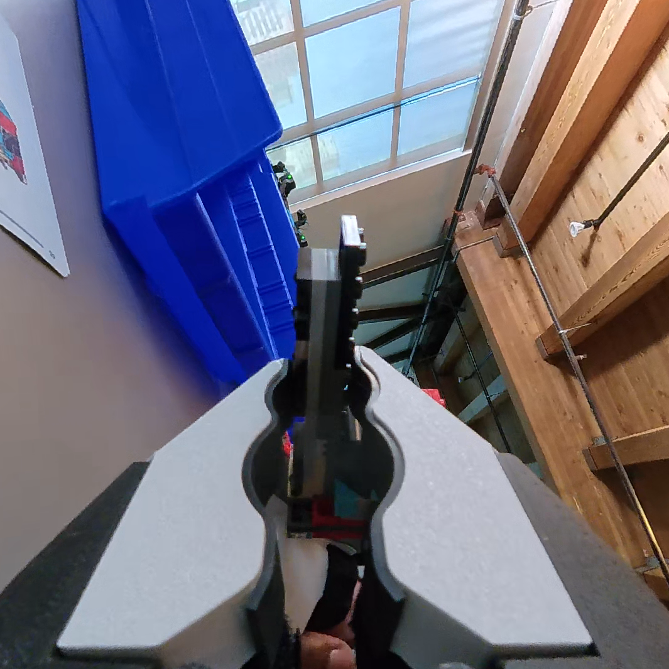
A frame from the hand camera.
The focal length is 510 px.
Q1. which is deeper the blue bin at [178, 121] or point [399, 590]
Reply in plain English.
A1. Given the blue bin at [178, 121] and point [399, 590], the farther one from the lens is the blue bin at [178, 121].

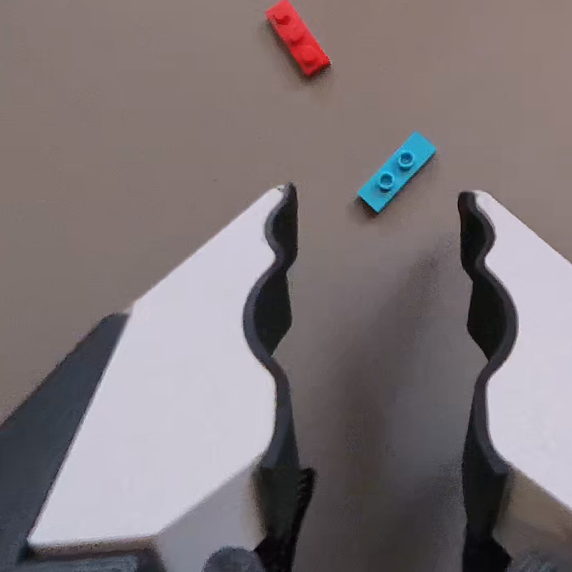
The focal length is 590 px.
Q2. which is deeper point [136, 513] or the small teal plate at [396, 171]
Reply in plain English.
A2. Given point [136, 513] and the small teal plate at [396, 171], the farther one from the lens is the small teal plate at [396, 171].

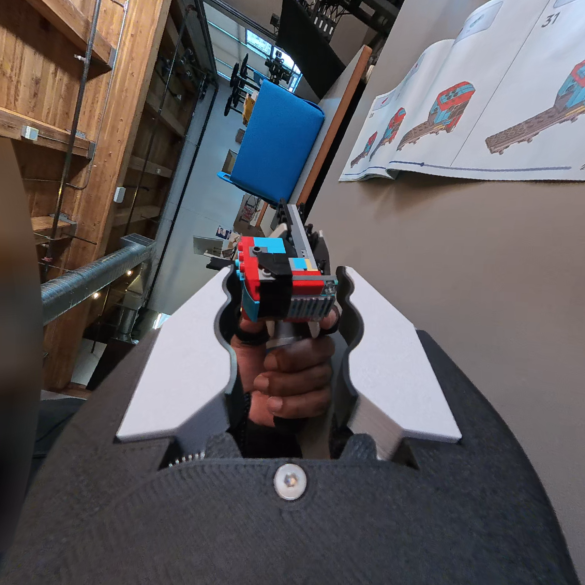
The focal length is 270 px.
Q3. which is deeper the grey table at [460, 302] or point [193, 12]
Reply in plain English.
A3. Given the grey table at [460, 302] and point [193, 12], the farther one from the lens is point [193, 12].

